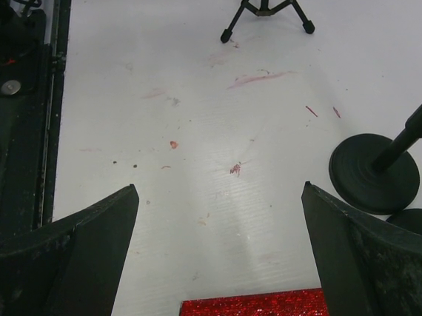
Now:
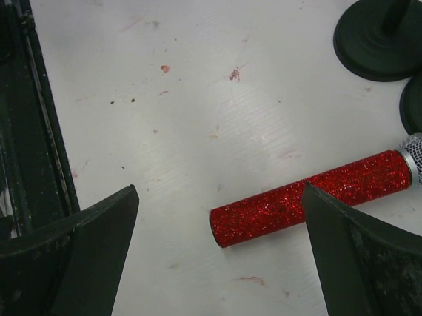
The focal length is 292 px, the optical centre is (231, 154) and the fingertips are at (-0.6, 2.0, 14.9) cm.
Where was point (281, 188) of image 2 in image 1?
[254, 296]
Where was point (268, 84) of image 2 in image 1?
[264, 186]
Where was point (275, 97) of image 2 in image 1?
[268, 200]
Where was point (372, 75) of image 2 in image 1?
[357, 204]
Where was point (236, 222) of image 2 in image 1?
out of view
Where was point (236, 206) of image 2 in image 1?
[208, 304]
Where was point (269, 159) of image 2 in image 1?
[249, 260]
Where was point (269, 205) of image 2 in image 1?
[241, 313]
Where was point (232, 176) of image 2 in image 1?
[211, 269]
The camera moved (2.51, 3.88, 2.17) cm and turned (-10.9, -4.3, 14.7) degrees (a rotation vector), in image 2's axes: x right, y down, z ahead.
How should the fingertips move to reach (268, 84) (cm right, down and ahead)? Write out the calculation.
In image 1: (264, 186)
Lens distortion: small
Corrected for the turn = (264, 186) rotated by (10.9, 4.3, -14.7) degrees = (286, 119)
Shift in y = 119 - 84 = 35 px
Pixels from centre = 119 - 154 = -35 px
Depth = (focal length * move down - pixels from centre * move ahead) / shift = (292 * 3.88 - (-35) * 2.17) / 35 = (1132.96 - (-75.95)) / 35 = 1208.91 / 35 = 34.5 cm
Right of the camera = (x - centre x) * depth / focal length = (268 - 231) * 34.5 / 292 = 4.4 cm
Down from the camera = (y - centre y) * depth / focal length = (84 - 154) * 34.5 / 292 = -8.3 cm
Offset = (right, down, depth) - fingertips = (4.4, -8.3, 34.5) - (-0.6, 2.0, 14.9) = (5.0, -10.3, 19.6) cm
Would closing now pinch that exact spot? no
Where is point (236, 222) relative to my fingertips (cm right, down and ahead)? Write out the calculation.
In image 1: out of view, so can't triangulate
Depth ~ 26.8 cm
Right of the camera = (x - centre x) * depth / focal length = (236 - 231) * 26.8 / 292 = 0.5 cm
Down from the camera = (y - centre y) * depth / focal length = (222 - 154) * 26.8 / 292 = 6.2 cm
Offset = (right, down, depth) - fingertips = (0.5, 6.2, 26.8) - (-0.6, 2.0, 14.9) = (1.1, 4.2, 11.9) cm
Would closing now pinch that exact spot? no
